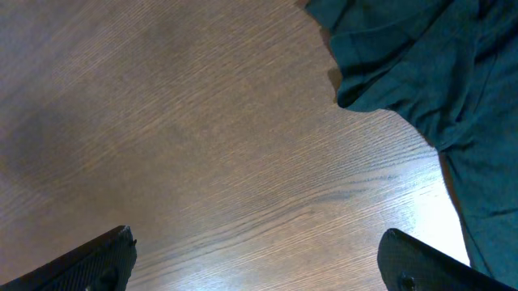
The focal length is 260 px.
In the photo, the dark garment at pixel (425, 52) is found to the right of the gripper.
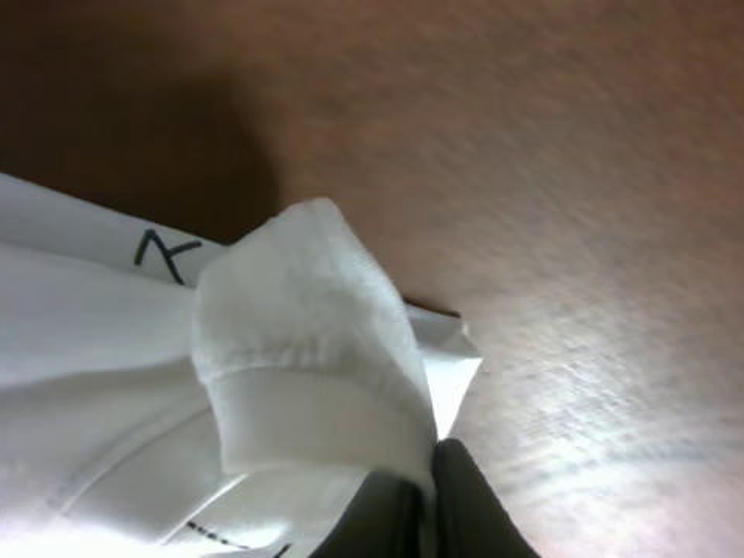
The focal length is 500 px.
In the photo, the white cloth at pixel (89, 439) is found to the left of the gripper.
